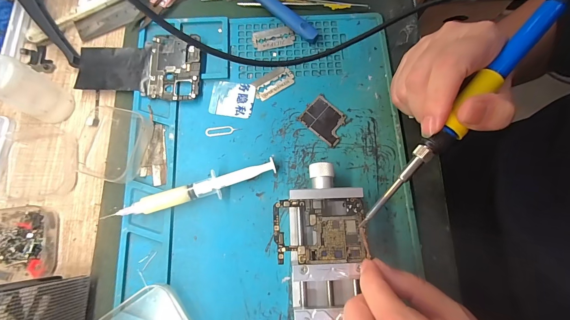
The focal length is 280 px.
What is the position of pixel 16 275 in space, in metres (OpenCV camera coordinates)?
(-0.220, 0.095, 0.226)

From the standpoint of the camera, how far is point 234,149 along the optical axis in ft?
0.82

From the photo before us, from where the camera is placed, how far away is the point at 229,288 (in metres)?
0.22

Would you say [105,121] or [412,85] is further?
[105,121]

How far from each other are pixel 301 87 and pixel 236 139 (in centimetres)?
8.1

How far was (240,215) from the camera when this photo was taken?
0.24 m

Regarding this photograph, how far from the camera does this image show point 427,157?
0.625 feet

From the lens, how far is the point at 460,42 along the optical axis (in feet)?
0.59

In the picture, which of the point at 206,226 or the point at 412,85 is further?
the point at 206,226

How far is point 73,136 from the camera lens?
0.839ft

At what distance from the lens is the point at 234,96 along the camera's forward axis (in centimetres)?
26.3

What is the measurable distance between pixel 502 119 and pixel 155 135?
266 millimetres

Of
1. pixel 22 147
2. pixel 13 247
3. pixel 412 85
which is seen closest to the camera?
pixel 412 85

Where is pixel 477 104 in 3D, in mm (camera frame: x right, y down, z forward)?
(117, -34, 167)

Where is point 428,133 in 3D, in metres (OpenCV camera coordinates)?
(0.097, -0.018, 0.186)

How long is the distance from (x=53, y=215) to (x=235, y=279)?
16.8cm

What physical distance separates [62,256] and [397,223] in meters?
0.28

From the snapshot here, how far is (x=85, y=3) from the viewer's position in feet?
0.92

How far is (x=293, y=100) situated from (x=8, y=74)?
0.22 metres

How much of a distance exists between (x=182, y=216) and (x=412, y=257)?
19.7cm

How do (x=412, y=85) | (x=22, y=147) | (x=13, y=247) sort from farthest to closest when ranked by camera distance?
1. (x=22, y=147)
2. (x=13, y=247)
3. (x=412, y=85)

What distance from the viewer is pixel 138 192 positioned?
0.776ft

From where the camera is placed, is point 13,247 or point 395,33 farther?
point 395,33
